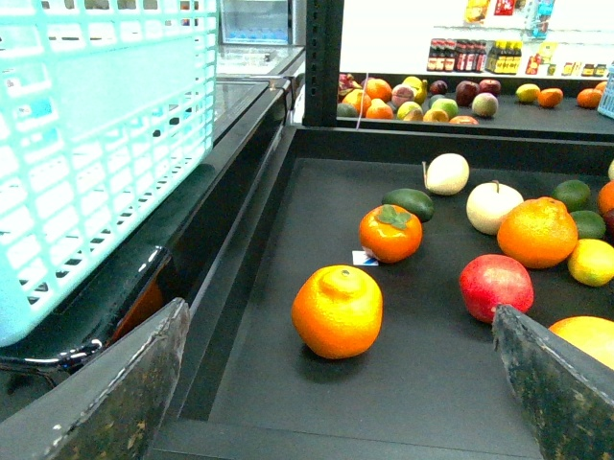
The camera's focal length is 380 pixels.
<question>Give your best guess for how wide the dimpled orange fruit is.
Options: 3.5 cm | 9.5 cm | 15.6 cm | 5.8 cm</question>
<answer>9.5 cm</answer>
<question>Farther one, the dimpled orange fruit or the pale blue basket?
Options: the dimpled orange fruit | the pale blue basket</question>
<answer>the dimpled orange fruit</answer>
